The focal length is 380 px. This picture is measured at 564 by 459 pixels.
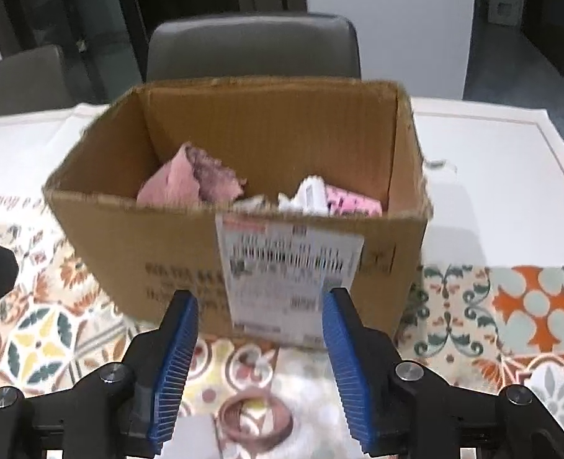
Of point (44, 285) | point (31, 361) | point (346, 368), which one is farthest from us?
point (44, 285)

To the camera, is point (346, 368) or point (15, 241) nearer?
point (346, 368)

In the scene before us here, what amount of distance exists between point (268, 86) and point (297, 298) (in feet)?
0.533

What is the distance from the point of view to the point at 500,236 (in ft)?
1.110

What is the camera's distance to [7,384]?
0.271m

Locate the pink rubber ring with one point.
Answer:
(258, 417)

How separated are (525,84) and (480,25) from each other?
1.090 m

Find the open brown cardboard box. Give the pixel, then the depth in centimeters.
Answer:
[154,243], 21.3 centimeters

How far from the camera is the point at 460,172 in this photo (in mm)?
405

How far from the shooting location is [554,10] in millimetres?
1912

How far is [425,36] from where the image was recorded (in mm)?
1147

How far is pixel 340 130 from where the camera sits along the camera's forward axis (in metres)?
0.297

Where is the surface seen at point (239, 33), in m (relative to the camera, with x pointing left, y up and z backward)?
(0.064, 0.309, -0.545)

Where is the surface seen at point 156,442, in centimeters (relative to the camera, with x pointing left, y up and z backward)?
(2.5, -4.5, -6.8)

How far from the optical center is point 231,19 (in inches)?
21.54

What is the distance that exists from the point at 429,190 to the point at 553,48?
2774 mm

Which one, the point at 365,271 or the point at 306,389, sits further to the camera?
the point at 306,389

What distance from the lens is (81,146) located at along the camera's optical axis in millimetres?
248

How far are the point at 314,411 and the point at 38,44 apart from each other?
204.1 cm
